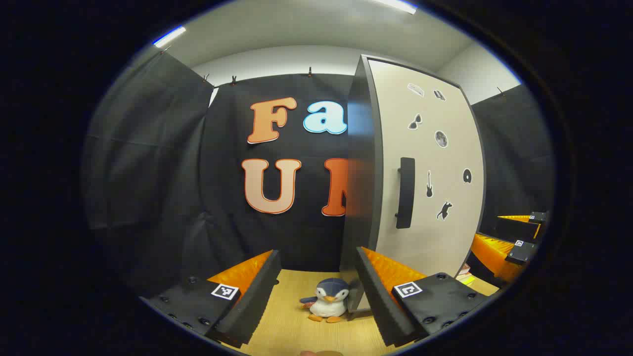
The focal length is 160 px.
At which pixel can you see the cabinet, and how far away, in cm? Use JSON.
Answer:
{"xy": [425, 173], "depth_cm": 28.1}

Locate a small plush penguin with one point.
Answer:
(326, 305)

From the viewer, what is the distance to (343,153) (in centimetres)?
76.5

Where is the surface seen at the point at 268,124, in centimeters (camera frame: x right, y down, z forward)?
(-25.2, -34.2, 78.4)

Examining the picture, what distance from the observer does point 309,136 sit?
2.555ft

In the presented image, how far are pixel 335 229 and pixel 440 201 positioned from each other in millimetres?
543

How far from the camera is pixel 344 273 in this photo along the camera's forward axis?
0.474 metres

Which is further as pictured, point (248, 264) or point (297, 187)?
point (297, 187)

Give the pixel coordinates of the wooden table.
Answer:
[282,321]

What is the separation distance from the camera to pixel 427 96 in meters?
0.289

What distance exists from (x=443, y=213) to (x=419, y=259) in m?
0.138

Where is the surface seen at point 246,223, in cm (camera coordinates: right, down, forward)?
(-38.1, 27.1, 78.1)

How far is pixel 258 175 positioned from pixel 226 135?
13.68 inches

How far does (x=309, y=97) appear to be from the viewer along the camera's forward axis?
0.802 meters

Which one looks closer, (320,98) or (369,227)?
(369,227)

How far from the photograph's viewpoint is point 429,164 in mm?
281

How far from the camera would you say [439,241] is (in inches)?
10.95

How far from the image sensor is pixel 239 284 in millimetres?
75

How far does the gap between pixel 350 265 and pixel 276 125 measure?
2.633ft
